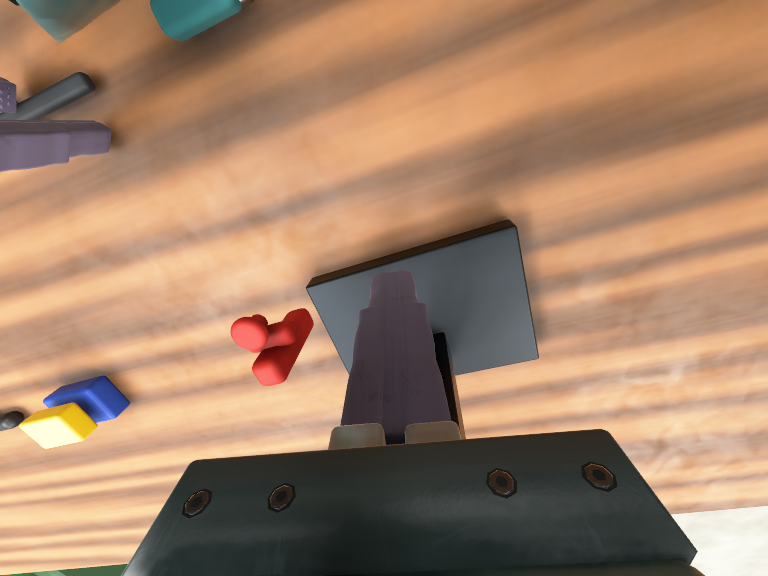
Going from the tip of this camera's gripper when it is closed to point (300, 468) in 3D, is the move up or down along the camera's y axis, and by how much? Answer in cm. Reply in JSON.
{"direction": "down", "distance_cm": 3.4}

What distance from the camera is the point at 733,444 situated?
0.938 feet

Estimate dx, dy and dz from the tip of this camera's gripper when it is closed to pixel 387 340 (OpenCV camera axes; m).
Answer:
(-0.004, 0.019, -0.059)

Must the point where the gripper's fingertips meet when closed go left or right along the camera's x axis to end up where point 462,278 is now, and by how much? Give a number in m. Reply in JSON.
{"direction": "right", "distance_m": 0.049}

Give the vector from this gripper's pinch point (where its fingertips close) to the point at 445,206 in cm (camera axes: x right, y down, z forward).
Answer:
(3.6, -5.4, 4.3)

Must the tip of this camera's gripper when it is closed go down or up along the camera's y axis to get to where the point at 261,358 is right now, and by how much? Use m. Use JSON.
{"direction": "down", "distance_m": 0.033}

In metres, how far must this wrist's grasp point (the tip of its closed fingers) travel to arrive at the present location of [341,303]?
0.07

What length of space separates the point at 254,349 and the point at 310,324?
42 millimetres

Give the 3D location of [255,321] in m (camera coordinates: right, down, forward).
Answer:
(-0.054, 0.014, 0.132)

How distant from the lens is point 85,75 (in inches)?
7.37

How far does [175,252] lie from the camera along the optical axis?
24.4cm

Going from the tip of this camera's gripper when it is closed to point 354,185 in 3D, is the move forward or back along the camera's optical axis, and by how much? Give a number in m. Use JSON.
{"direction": "forward", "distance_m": 0.042}

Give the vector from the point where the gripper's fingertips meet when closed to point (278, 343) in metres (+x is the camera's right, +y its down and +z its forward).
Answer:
(-0.054, 0.027, -0.023)

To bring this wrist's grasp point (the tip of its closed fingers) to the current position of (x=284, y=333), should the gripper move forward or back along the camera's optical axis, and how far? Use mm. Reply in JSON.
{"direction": "back", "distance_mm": 26}

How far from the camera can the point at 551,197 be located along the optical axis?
20.4 cm

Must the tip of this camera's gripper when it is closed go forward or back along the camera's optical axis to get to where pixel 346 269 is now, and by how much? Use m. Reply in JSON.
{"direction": "forward", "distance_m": 0.063}

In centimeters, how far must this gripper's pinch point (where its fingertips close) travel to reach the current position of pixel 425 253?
5.1

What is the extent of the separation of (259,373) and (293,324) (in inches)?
1.01

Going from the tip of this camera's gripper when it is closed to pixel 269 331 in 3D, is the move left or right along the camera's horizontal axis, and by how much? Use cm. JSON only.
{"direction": "left", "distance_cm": 5.8}

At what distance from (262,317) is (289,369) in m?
0.03
